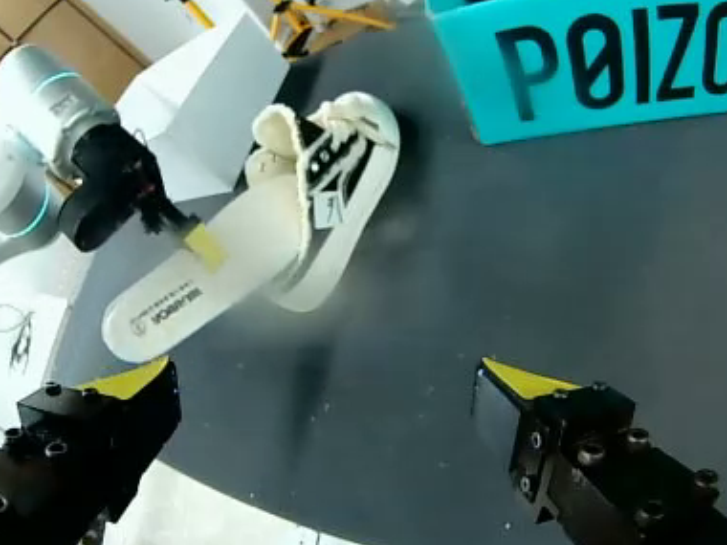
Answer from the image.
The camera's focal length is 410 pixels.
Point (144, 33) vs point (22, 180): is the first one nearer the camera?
no

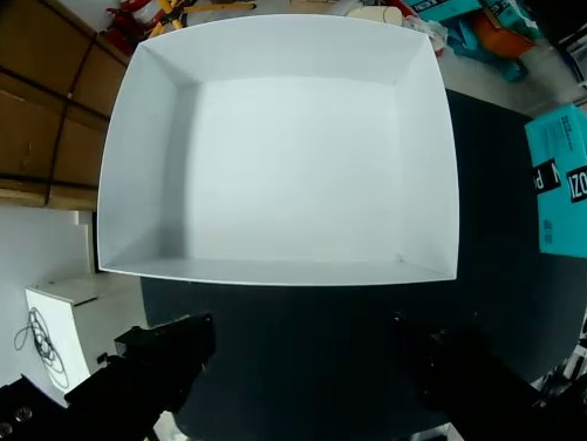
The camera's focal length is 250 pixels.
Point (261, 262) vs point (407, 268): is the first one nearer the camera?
no

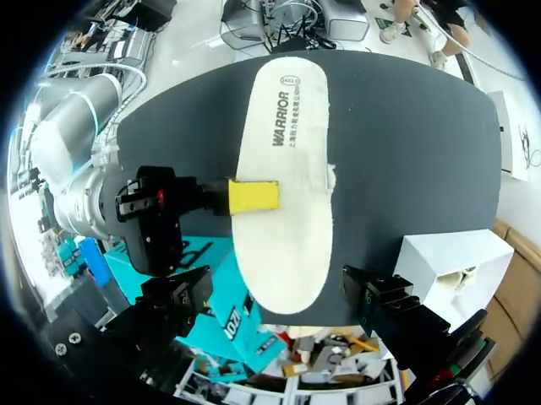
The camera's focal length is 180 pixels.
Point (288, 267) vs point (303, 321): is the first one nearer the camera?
yes

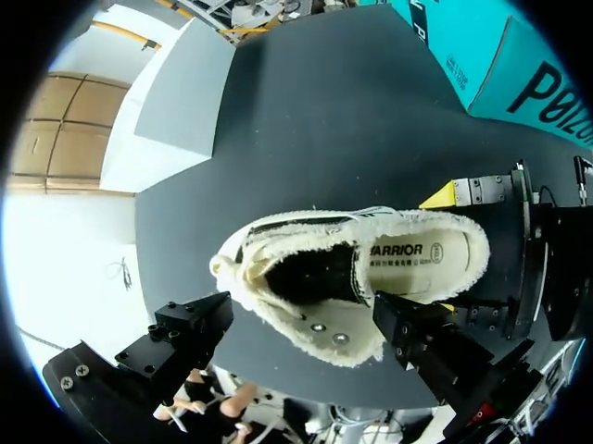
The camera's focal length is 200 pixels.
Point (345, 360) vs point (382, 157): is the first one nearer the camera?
yes

